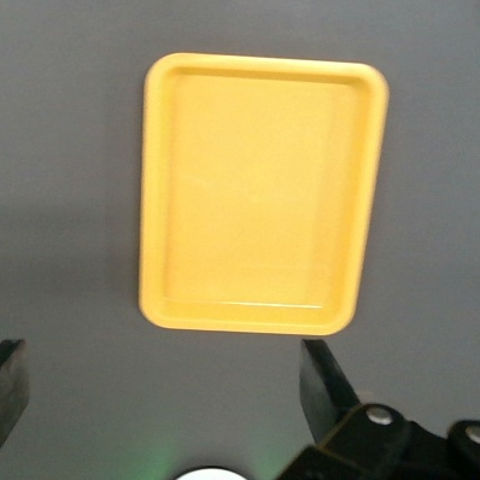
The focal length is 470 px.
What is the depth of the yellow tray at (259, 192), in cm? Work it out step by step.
Real size: about 33.5 cm
Edges: (251, 332), (268, 58)
Apparent size = sqrt((268 - 251)^2 + (332 - 58)^2) = 275 px
Depth = focal length * real size / apparent size = 470 * 33.5 / 275 = 57.3 cm
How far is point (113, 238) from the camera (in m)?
0.588
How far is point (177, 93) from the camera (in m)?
0.539
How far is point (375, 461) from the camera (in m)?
0.089
